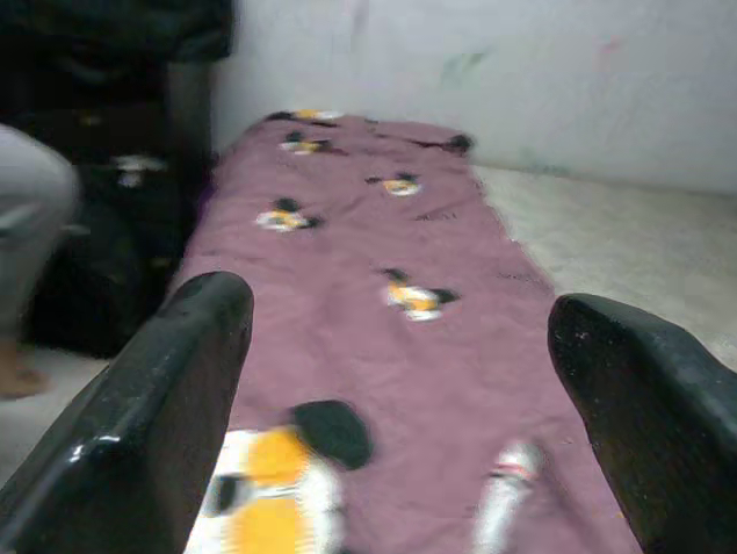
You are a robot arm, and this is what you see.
Need the farther of pixel <100, 51> and pixel <664, 400> from the camera. -> pixel <100, 51>
0.3 meters — is pixel <254, 416> closer than that to the camera? -> Nope.
Between pixel <125, 170> and pixel <315, 358>, which is at greater depth? -> pixel <125, 170>
